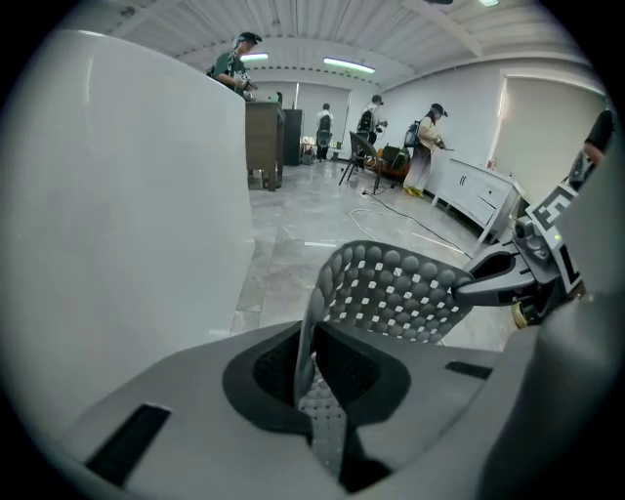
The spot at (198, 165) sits 20.6 cm from the camera.
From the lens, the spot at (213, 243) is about 29.5 cm away.
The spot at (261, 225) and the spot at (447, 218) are 219.3 cm apart.
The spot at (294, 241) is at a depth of 72.9 cm.
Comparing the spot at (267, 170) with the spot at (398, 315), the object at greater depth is the spot at (267, 170).
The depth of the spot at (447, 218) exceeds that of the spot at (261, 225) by 67.7 cm.
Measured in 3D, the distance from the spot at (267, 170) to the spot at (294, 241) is 83.2 cm.
